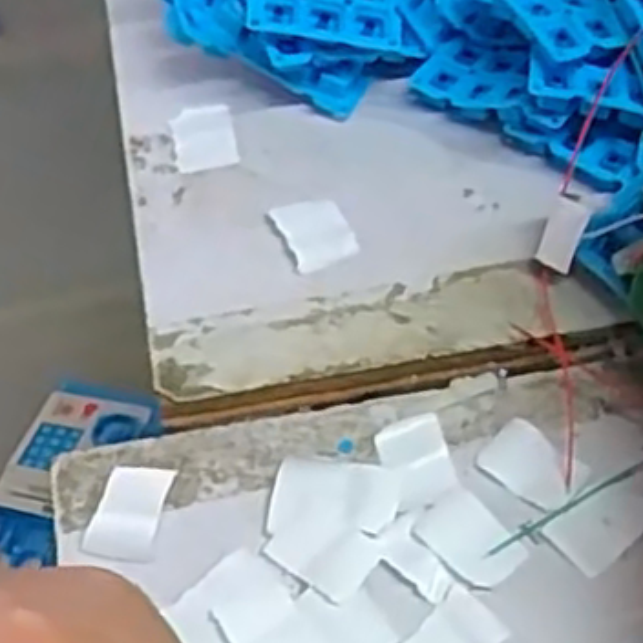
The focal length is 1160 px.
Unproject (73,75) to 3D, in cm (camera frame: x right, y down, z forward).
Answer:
(-20.8, -20.6, 101.3)

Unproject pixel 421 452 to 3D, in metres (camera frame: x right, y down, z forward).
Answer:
(0.029, 0.039, 0.337)

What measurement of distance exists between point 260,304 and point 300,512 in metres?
0.07

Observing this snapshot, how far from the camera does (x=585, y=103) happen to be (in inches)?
14.45

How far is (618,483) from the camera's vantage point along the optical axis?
32.5cm

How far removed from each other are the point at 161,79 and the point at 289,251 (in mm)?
98

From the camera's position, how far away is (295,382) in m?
0.34

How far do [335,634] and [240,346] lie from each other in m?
0.09

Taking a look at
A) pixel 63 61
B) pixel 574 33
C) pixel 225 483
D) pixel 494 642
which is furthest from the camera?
pixel 63 61

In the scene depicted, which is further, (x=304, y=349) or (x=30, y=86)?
(x=30, y=86)

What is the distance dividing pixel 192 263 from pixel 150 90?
0.09 metres

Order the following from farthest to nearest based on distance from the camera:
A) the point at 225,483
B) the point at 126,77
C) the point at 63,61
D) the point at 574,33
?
1. the point at 63,61
2. the point at 126,77
3. the point at 574,33
4. the point at 225,483

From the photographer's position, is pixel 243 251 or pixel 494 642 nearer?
pixel 494 642

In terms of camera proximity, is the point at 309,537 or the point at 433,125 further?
the point at 433,125

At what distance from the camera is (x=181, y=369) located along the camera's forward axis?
1.131 ft

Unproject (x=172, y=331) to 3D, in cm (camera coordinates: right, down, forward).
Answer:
(-4.5, 0.3, 35.2)

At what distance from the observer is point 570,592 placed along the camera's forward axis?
1.012ft

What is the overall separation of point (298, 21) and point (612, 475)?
0.586 feet

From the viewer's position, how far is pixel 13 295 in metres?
1.10

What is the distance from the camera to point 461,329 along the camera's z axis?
0.34m

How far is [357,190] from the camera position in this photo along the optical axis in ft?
1.26

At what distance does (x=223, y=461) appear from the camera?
0.34 meters

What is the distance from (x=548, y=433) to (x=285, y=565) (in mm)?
88
